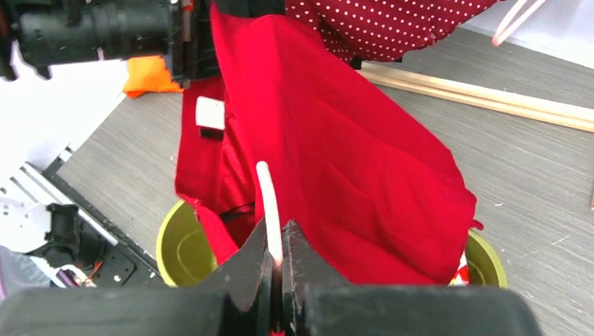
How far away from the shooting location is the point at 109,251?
659mm

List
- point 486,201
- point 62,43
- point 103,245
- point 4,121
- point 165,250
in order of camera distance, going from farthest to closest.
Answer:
point 4,121 > point 103,245 > point 486,201 > point 165,250 > point 62,43

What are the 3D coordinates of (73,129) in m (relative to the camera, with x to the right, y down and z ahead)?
(-0.542, -0.092, 0.866)

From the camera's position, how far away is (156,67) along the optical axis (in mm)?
795

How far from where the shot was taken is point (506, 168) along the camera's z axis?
1.974 feet

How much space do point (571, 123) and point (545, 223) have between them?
0.176 metres

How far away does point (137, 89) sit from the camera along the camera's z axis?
804mm

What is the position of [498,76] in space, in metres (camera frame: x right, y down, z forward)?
(0.367, -0.166, 0.679)

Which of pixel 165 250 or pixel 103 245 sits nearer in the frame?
pixel 165 250

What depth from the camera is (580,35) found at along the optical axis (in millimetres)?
644

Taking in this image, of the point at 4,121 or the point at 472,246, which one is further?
the point at 4,121

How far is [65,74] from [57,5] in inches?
25.02

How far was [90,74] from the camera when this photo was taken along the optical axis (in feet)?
2.763

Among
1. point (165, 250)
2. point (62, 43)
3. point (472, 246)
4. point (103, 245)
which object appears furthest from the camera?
point (103, 245)

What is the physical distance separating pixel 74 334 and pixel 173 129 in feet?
2.570

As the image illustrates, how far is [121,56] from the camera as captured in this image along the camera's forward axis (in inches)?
12.23

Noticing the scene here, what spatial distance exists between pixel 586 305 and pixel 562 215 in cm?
12.9

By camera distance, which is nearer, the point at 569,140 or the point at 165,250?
the point at 165,250

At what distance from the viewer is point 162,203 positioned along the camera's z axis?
2.285 feet

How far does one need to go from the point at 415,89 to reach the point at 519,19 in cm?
21.0

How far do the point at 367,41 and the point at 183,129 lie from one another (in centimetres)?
25.2

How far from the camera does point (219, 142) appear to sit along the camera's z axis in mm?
390

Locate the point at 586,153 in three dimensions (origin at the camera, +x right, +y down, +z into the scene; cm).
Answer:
(45.7, -2.2, 58.7)
